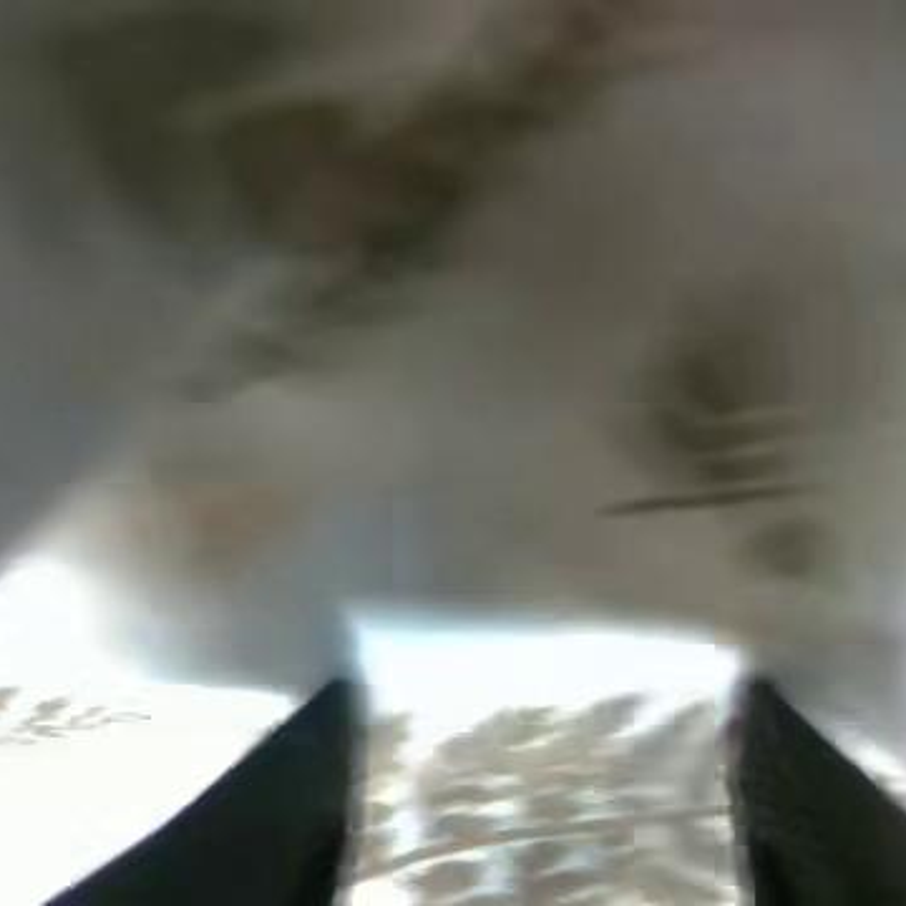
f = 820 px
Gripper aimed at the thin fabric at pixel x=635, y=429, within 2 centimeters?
No.

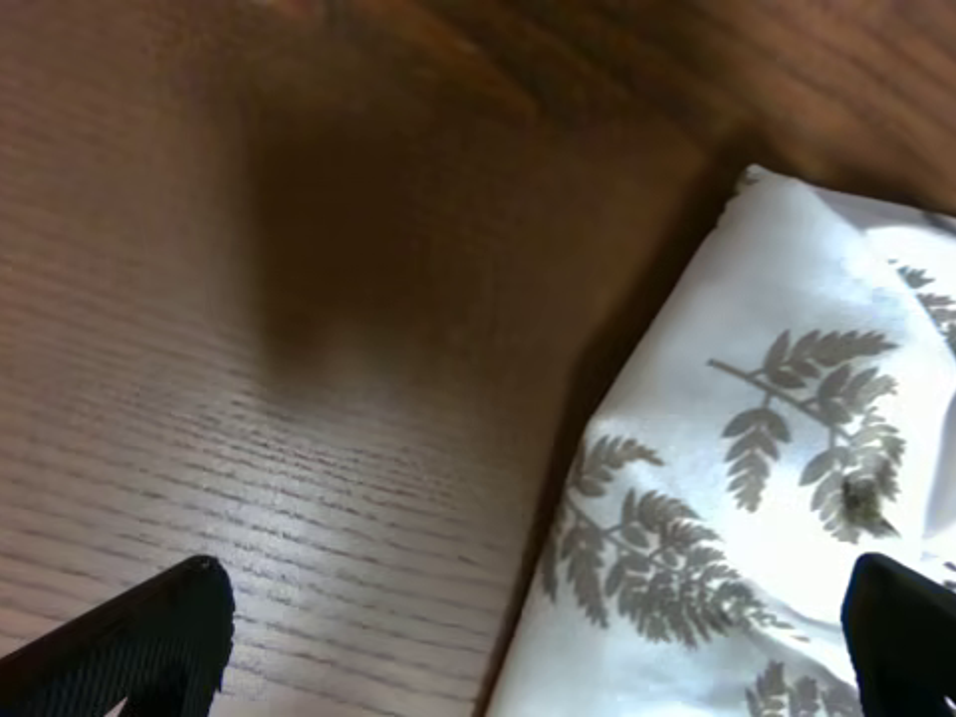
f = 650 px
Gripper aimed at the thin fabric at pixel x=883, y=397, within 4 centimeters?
No.

